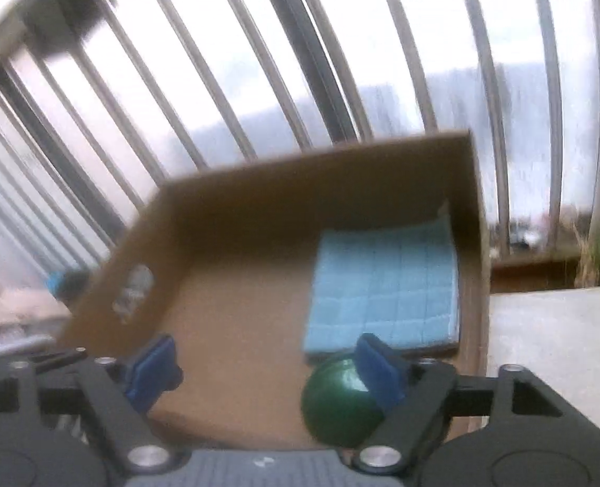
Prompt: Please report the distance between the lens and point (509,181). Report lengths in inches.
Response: 29.4 in

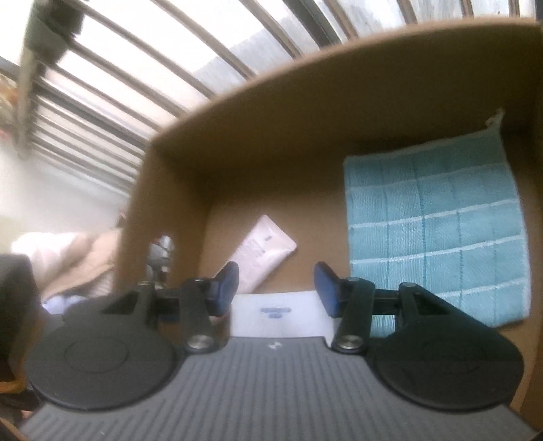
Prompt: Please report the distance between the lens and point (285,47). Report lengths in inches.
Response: 18.9 in

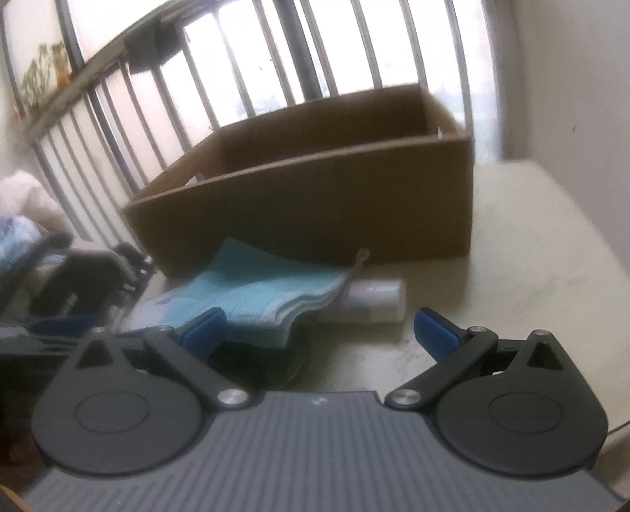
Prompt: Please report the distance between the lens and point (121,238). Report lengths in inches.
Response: 48.3 in

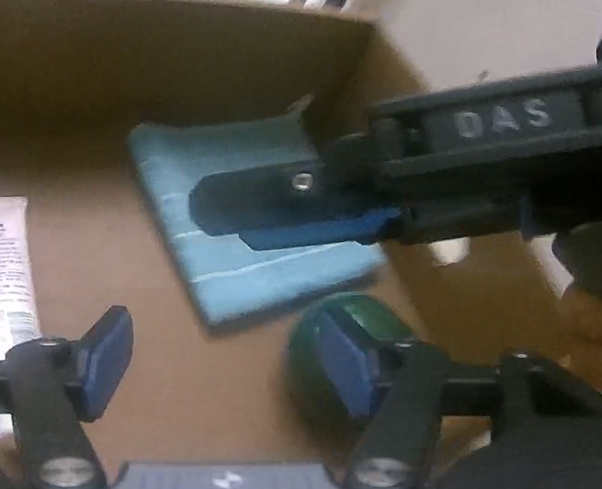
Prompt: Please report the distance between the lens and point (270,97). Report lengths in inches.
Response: 15.8 in

